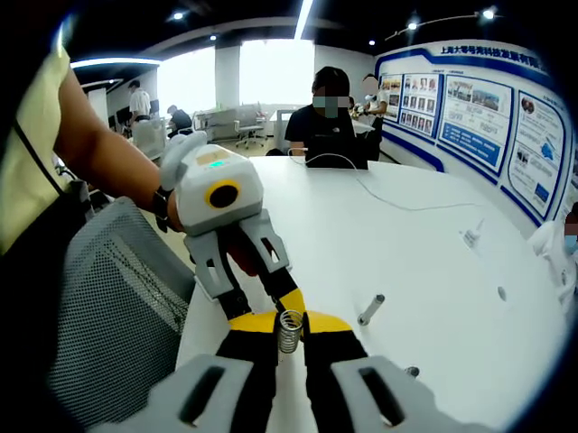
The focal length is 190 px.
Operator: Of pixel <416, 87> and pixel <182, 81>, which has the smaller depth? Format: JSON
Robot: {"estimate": "pixel <416, 87>"}
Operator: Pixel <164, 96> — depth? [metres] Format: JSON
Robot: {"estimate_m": 3.23}
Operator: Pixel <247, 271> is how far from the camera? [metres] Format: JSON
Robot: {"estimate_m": 0.20}
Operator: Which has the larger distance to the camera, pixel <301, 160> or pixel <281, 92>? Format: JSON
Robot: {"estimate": "pixel <281, 92>"}
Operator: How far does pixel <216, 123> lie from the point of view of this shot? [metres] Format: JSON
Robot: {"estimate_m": 3.89}
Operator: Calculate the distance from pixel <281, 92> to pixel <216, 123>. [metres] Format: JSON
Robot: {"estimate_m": 1.71}
